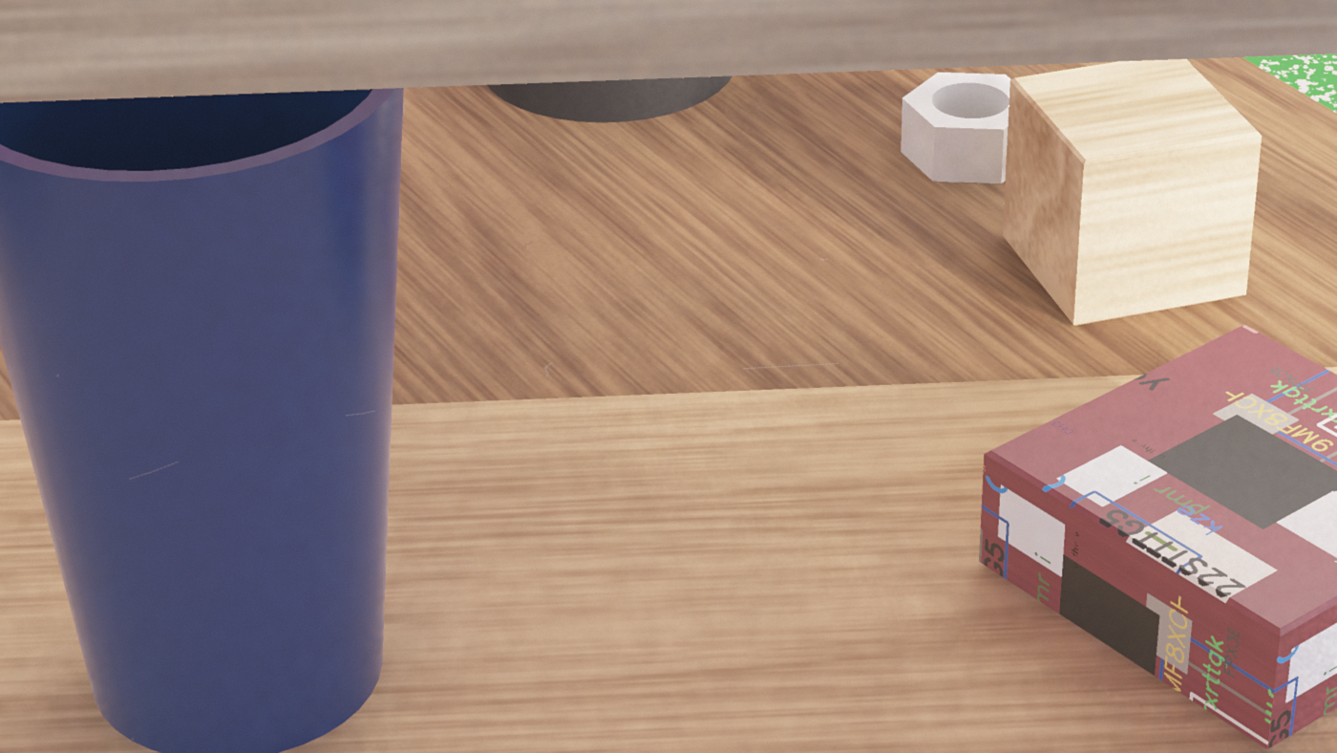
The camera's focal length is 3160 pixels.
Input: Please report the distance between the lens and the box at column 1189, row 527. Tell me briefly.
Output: Approximately 51.0cm.
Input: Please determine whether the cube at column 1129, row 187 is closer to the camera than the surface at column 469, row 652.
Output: No
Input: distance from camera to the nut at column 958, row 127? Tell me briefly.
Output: Estimated at 68.0cm.
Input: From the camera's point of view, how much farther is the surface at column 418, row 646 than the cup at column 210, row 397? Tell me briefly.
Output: 6.9cm, approximately.
